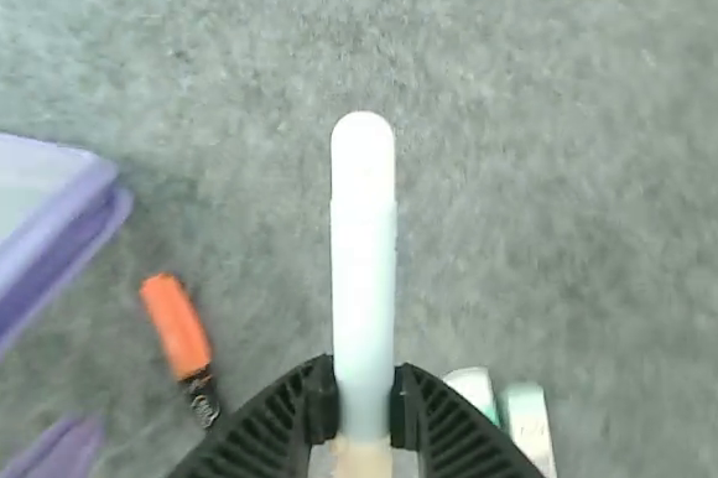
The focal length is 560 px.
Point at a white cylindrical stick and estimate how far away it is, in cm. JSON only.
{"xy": [362, 143], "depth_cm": 10.6}
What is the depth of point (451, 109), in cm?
23.1
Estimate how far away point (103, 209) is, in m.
0.20
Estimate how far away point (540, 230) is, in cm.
23.9
